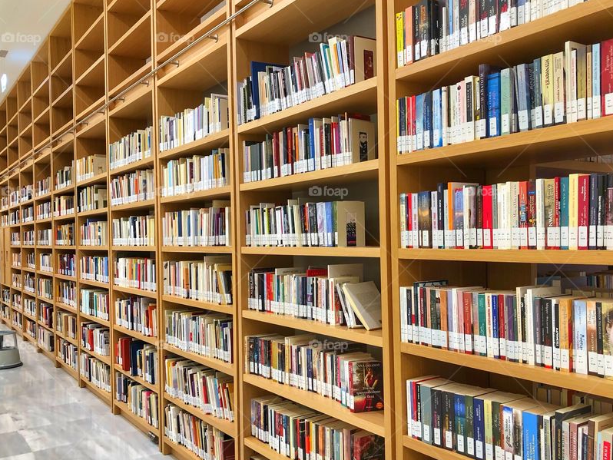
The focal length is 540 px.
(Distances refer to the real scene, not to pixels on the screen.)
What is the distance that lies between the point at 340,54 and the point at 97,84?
4.60 metres

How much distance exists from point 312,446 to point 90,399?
3.68 m

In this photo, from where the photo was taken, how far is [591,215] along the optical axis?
1.54 metres

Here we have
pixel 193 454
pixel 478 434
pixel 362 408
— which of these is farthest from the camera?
pixel 193 454

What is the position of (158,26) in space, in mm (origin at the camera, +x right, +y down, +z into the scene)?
(-1106, -1522, 4083)

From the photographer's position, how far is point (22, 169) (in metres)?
8.80

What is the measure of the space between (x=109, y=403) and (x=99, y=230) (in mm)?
1755

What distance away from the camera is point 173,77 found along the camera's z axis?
13.1 ft

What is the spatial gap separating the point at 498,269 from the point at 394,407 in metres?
0.72

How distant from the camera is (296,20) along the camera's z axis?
9.65ft

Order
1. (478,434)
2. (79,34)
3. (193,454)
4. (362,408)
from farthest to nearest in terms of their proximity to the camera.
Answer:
(79,34)
(193,454)
(362,408)
(478,434)

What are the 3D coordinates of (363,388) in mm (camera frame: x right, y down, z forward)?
(253, 704, 2376)

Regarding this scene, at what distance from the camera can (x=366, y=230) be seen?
9.48 feet

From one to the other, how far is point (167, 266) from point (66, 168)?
3.47 meters

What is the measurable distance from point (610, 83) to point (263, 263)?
7.14 feet

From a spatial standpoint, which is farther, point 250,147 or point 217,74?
point 217,74

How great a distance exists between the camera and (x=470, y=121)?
189cm

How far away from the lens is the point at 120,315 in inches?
198

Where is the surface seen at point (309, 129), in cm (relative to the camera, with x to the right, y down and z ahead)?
(1, -50, 267)

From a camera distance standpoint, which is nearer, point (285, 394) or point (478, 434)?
point (478, 434)

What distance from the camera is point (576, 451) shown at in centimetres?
157

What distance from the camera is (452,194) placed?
1.95 meters

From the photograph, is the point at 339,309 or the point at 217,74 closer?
the point at 339,309
